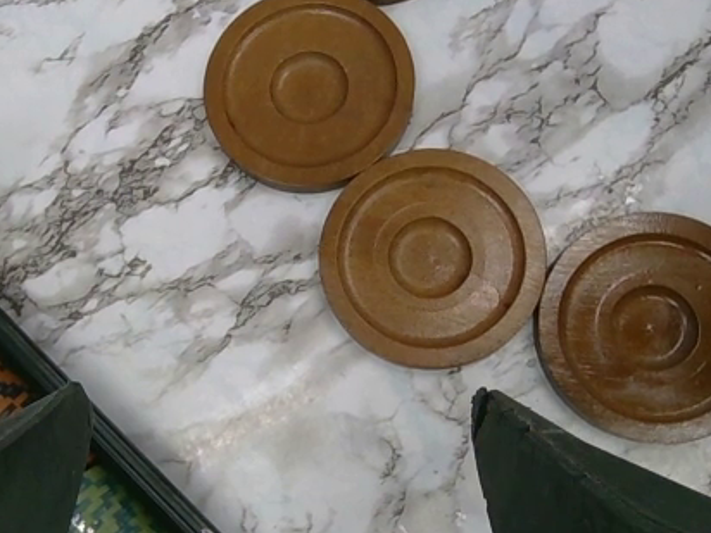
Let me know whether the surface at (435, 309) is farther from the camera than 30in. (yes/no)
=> no
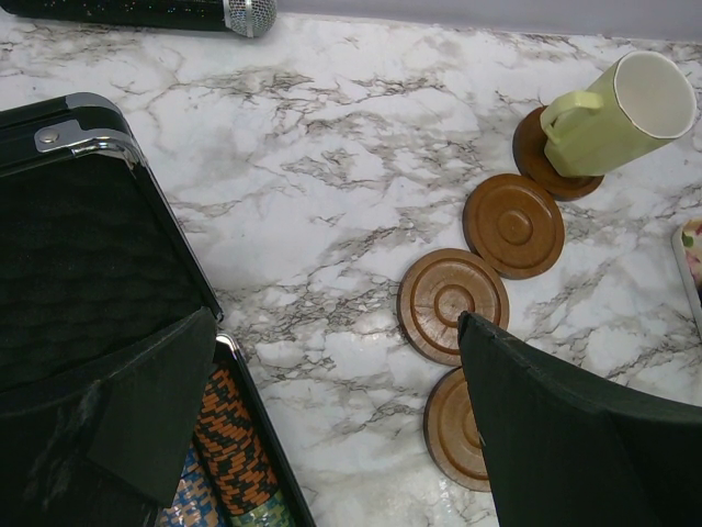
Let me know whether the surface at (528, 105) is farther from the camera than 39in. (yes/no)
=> no
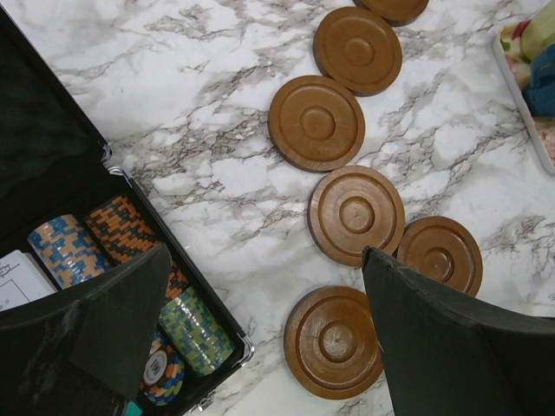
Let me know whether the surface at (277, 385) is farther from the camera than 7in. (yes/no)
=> yes
